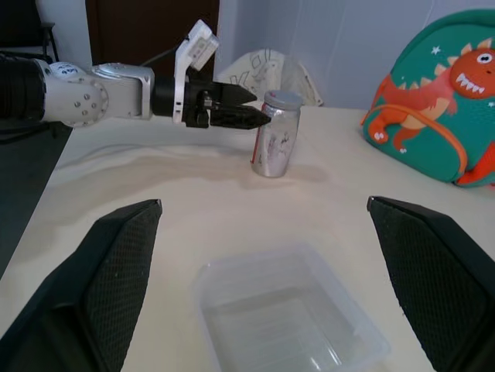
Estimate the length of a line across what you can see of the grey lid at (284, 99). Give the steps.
True span ≈ 4.8 cm
Endpoints: (264, 97), (302, 102)
Span in pixels = √((302 - 264)² + (102 - 97)²) = 38 px
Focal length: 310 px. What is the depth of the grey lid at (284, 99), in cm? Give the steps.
Distance = focal length · true span / span in pixels = 310 · 4.8 / 38 = 39.2 cm
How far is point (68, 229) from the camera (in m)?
0.283
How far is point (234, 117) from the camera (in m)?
0.357
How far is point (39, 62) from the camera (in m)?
0.279
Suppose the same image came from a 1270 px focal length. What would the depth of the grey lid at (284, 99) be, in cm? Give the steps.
Distance = focal length · true span / span in pixels = 1270 · 4.8 / 38 = 160.4 cm
